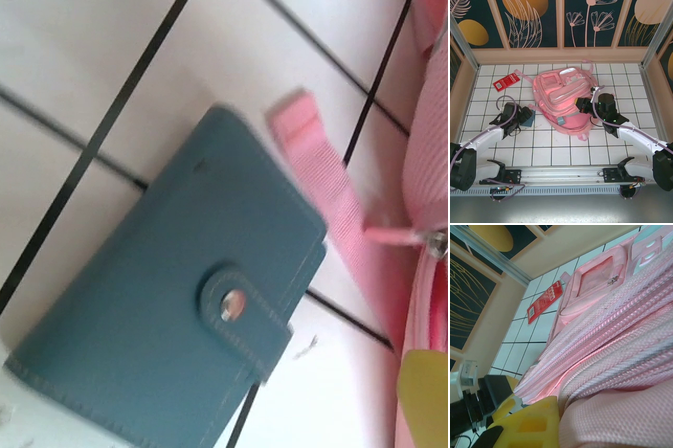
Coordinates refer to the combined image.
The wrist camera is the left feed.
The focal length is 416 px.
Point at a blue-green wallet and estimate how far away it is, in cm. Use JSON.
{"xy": [171, 353], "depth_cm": 13.0}
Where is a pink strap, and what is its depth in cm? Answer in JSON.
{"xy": [317, 162], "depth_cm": 18.0}
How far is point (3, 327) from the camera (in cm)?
12.2
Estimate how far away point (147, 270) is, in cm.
12.6
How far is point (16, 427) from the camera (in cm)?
12.3
